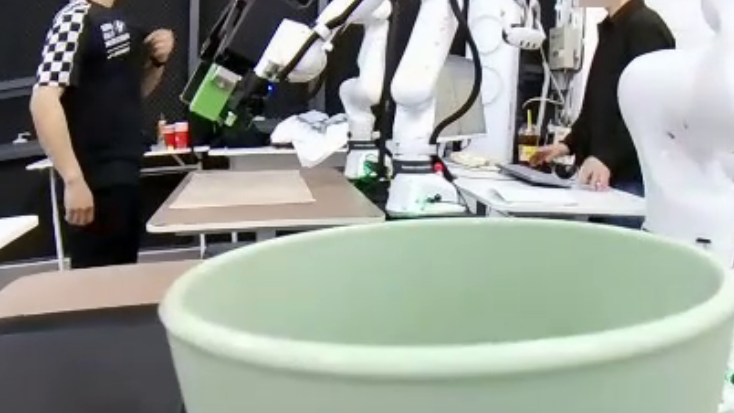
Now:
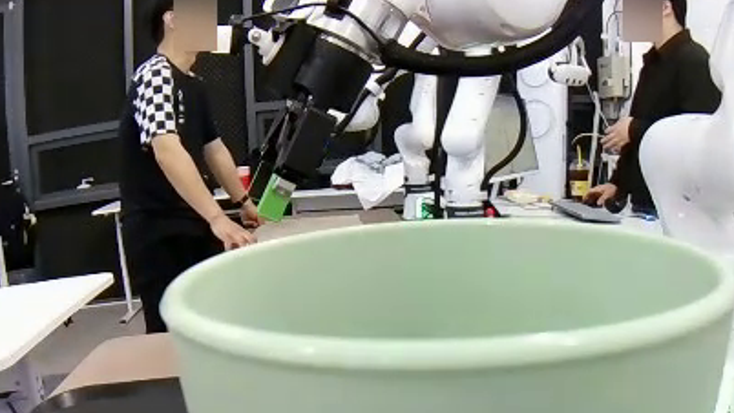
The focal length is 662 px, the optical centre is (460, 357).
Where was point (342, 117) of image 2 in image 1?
[299, 6]
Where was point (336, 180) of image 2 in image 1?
[276, 138]
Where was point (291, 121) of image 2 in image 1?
[238, 8]
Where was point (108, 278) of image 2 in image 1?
[32, 221]
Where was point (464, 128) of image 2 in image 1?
[416, 77]
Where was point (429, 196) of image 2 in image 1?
[373, 153]
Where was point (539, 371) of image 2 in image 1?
moved
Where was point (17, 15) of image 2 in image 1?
out of view
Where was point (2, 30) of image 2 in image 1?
out of view
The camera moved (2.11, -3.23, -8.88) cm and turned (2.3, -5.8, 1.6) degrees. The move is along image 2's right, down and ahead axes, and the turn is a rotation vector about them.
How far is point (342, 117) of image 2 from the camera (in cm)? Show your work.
Match in image 1: (299, 6)
Lens distortion: too large to triangulate
Estimated depth ≈ 55.0 cm
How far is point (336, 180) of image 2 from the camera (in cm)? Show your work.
Match in image 1: (276, 138)
Lens distortion: too large to triangulate
Estimated depth ≈ 385.2 cm
